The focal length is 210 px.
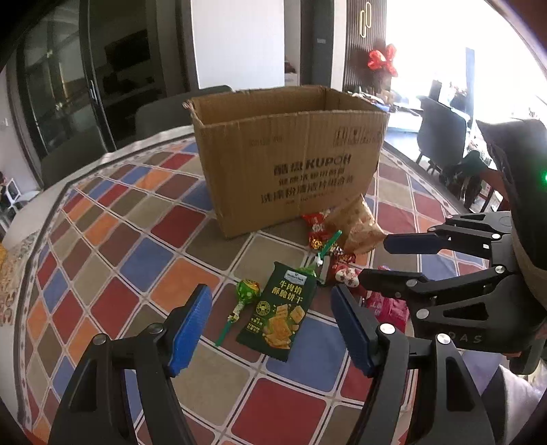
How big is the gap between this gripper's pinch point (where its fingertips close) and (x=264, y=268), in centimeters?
10.9

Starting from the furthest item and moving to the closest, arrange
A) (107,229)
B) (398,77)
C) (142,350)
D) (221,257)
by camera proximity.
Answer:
(398,77), (107,229), (221,257), (142,350)

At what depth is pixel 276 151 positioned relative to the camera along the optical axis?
193mm

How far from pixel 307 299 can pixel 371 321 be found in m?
0.106

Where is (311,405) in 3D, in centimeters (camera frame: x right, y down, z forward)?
(3.6, 15.3, 13.7)

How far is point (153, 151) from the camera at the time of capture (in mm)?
480

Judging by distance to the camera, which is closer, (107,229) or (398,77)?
(107,229)

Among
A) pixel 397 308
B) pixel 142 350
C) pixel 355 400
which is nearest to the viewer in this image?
pixel 142 350

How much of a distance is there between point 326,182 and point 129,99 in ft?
11.248

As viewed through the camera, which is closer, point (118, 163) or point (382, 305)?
point (382, 305)

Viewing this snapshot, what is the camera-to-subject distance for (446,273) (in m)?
0.216

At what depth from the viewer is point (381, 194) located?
32.8 cm

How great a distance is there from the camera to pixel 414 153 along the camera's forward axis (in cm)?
205.5

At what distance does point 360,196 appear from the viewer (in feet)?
0.831

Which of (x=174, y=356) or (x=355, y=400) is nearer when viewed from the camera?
(x=174, y=356)

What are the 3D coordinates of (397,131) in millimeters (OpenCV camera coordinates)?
(1836, -1466, 2404)

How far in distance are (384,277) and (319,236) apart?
0.446ft

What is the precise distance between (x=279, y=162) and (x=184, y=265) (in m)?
0.164

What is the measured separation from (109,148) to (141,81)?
6.705 feet

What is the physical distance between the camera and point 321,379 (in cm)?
15.5

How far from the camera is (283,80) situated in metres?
1.216

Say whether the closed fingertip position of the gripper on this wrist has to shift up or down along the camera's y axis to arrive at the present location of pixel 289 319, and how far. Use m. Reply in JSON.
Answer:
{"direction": "down", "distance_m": 0.043}

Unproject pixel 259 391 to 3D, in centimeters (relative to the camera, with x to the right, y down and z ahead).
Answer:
(-1.0, 14.2, 14.9)

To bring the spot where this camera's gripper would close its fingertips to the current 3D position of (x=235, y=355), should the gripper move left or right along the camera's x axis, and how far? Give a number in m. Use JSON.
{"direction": "left", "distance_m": 0.033}

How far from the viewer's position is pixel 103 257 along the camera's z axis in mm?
247

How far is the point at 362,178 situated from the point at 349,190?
0.026 m

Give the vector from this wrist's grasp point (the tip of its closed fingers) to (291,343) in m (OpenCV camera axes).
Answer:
(0.019, 0.063, 0.038)
